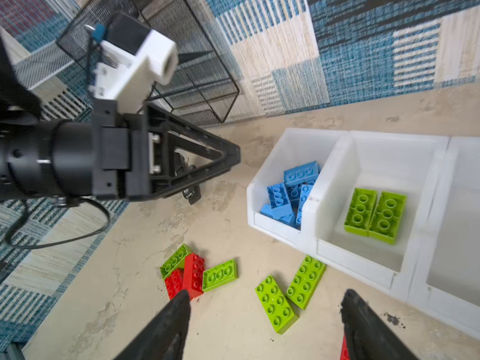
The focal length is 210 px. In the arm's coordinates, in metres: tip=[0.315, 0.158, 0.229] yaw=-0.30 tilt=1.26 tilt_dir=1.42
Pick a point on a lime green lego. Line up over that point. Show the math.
Lime green lego: pixel (283, 317)
Spot straight below the gripper: (346, 358)
Offset right in the image: about -0.065 m
Offset up in the image: about 0.042 m
Image right, in the arm's axes = (cos(yaw), sin(yaw)) = (cos(-0.30), sin(-0.30)) = (0.955, -0.296)
Image up, in the arm's axes = (-sin(yaw), cos(yaw)) = (0.296, 0.955)
Move = offset right * image right + offset up * image up = -0.065 * (0.955, -0.296) + 0.042 * (0.296, 0.955) = (-0.050, 0.059) m
Goal = tip + move = (0.315, 0.158) + (-0.050, 0.059) = (0.265, 0.217) m
Distance to move = sqrt((-0.050)^2 + 0.059^2) = 0.077 m
Lined up to begin with (within 0.02 m)? 0.077 >= 0.02, so no
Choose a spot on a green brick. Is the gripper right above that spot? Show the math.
Green brick: pixel (299, 291)
Spot straight below the gripper: (346, 358)
Offset right in the image: about -0.042 m
Offset up in the image: about 0.070 m
Image right, in the arm's axes = (cos(yaw), sin(yaw)) = (cos(-0.30), sin(-0.30)) = (0.955, -0.296)
Image up, in the arm's axes = (-sin(yaw), cos(yaw)) = (0.296, 0.955)
Move = offset right * image right + offset up * image up = -0.042 * (0.955, -0.296) + 0.070 * (0.296, 0.955) = (-0.019, 0.079) m
Goal = tip + move = (0.315, 0.158) + (-0.019, 0.079) = (0.296, 0.237) m
Distance to move = sqrt((-0.019)^2 + 0.079^2) = 0.081 m
Lined up (within 0.02 m)? 0.081 >= 0.02, so no
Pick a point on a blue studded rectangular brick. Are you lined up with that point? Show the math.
Blue studded rectangular brick: pixel (304, 174)
Spot straight below the gripper: (346, 358)
Offset right in the image: about -0.002 m
Offset up in the image: about 0.243 m
Image right, in the arm's axes = (cos(yaw), sin(yaw)) = (cos(-0.30), sin(-0.30)) = (0.955, -0.296)
Image up, in the arm's axes = (-sin(yaw), cos(yaw)) = (0.296, 0.955)
Move = offset right * image right + offset up * image up = -0.002 * (0.955, -0.296) + 0.243 * (0.296, 0.955) = (0.070, 0.233) m
Goal = tip + move = (0.315, 0.158) + (0.070, 0.233) = (0.385, 0.391) m
Distance to move = sqrt(0.070^2 + 0.233^2) = 0.243 m
Lined up (within 0.02 m)? 0.243 >= 0.02, so no
